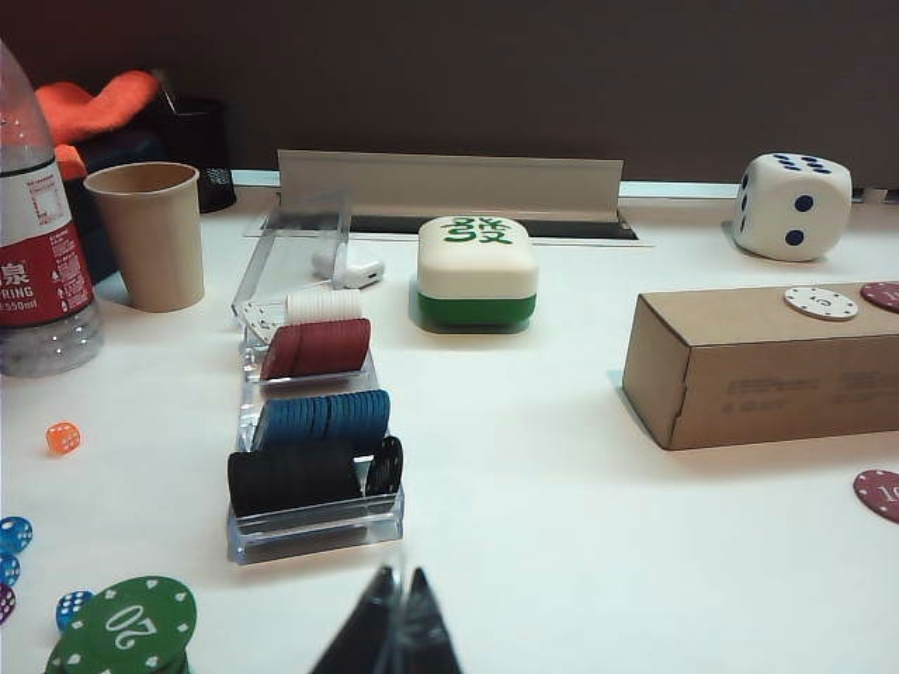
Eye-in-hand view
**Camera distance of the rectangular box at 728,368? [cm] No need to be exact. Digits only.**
33

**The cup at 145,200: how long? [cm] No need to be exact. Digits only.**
11

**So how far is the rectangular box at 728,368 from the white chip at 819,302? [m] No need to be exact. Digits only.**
0.08

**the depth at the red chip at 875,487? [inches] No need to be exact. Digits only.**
13

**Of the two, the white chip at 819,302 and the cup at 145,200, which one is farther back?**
cup

